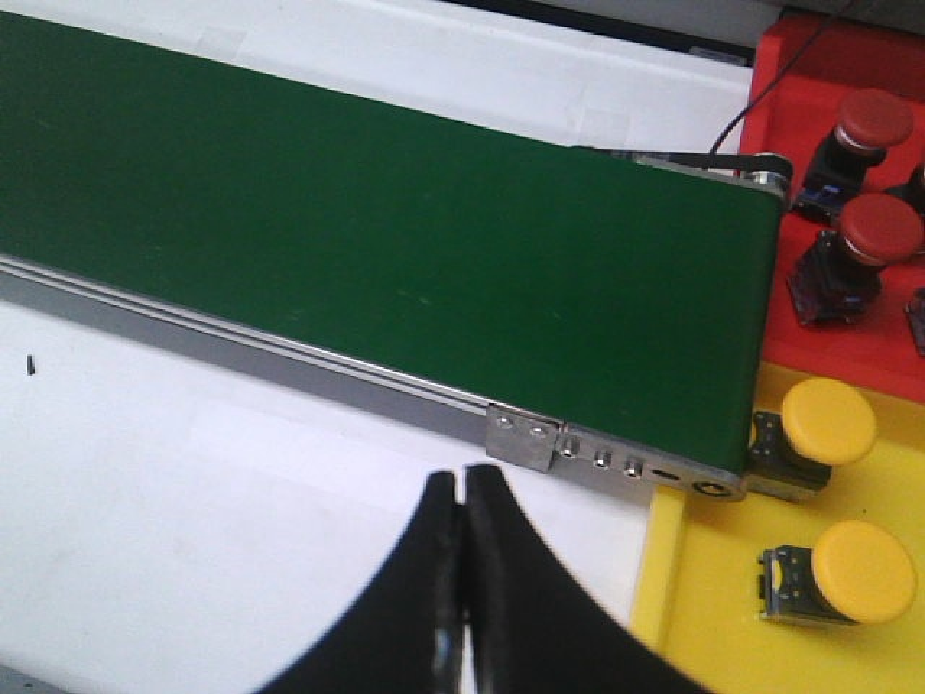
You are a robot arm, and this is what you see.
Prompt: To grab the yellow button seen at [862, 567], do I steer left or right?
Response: right

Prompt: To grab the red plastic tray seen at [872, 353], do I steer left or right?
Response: right

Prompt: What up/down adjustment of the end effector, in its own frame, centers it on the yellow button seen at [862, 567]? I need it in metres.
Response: down 0.108 metres

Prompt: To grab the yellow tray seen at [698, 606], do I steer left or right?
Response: right

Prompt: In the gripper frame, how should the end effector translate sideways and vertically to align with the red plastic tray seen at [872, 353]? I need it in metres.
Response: right 0.222 metres; down 0.079 metres

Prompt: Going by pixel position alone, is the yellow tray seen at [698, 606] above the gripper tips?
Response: no

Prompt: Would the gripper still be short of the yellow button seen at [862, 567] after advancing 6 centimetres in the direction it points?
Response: yes

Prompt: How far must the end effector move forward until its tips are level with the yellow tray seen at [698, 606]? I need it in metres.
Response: 0.174 metres

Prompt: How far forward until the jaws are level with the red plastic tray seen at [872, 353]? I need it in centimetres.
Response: 26.8 centimetres

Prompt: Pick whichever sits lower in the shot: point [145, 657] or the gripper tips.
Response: point [145, 657]

